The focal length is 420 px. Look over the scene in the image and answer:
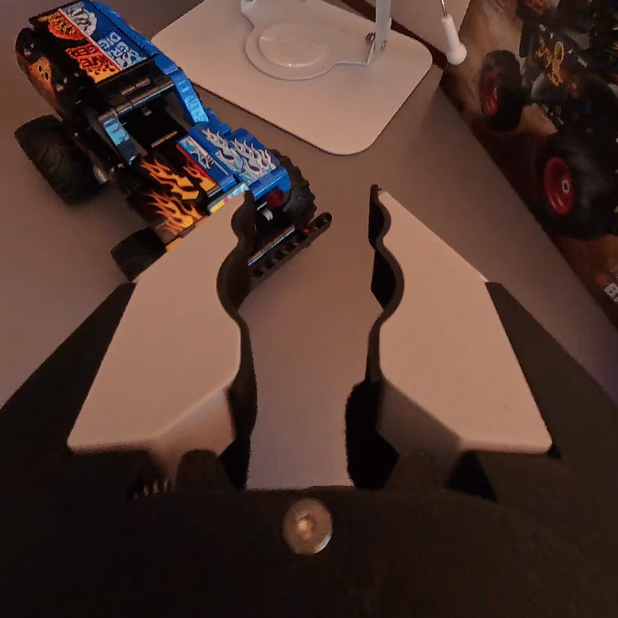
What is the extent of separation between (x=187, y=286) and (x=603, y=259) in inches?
10.62

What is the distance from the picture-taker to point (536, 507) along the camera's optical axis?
0.060 meters

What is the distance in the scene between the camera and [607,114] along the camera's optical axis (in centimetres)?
21.6

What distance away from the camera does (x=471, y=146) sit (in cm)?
32.3

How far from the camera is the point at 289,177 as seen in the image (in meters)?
0.239

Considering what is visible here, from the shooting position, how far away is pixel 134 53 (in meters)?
0.192

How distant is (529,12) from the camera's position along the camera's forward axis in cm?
23.3

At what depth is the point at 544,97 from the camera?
0.816 ft

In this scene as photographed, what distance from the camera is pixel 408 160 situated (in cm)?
31.4

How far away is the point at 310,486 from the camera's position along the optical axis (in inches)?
9.24

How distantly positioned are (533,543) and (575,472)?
0.052 feet

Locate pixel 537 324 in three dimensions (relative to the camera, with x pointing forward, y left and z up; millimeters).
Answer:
(84, -45, -2)

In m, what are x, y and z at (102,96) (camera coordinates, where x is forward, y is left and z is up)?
(0.185, 0.099, 0.103)

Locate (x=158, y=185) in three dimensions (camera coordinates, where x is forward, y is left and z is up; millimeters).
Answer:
(199, 74, 63)

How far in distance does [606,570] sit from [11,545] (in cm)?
7.1
